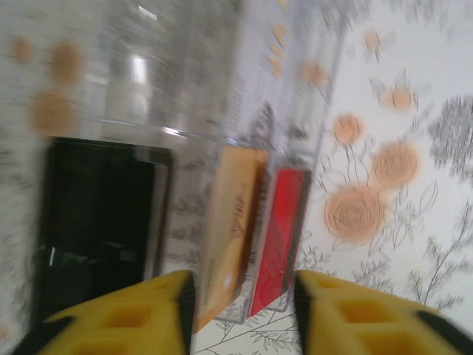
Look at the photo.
left or right the red plastic card located at 279,237	right
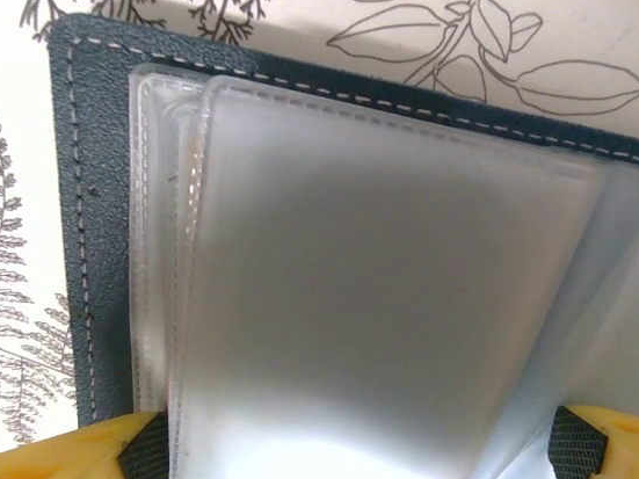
left or right the stitched cover located at 94,211	left
